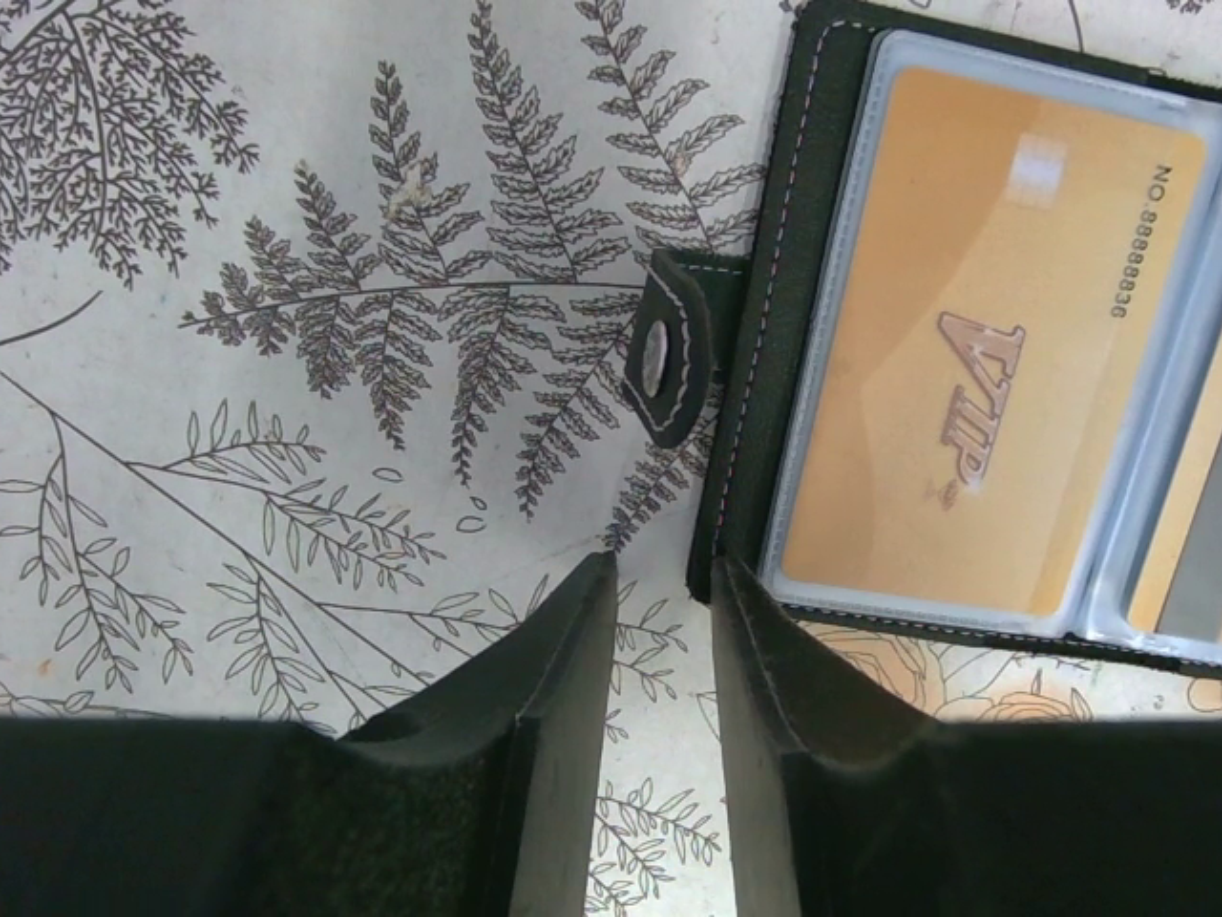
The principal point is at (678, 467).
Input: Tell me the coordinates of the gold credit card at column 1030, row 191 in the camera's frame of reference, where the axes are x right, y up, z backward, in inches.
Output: (2.2, 1.7, -5.2)
